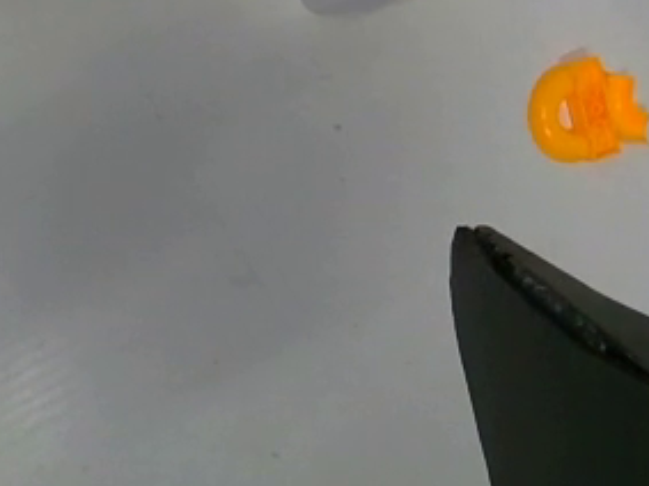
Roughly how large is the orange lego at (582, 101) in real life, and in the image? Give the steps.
True size ~ 4.7 cm
Opposite edges: (570, 63), (601, 157)
Apparent size = sqrt((601 - 570)**2 + (157 - 63)**2) = 99 px
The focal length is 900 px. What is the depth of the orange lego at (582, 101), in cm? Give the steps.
Depth = focal length * true size / apparent size = 900 * 4.7 / 99 = 42.7 cm
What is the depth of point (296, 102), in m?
0.382
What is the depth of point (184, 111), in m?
0.365
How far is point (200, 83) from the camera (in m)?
0.367
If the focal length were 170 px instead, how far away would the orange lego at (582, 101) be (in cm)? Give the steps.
Depth = focal length * true size / apparent size = 170 * 4.7 / 99 = 8.1 cm
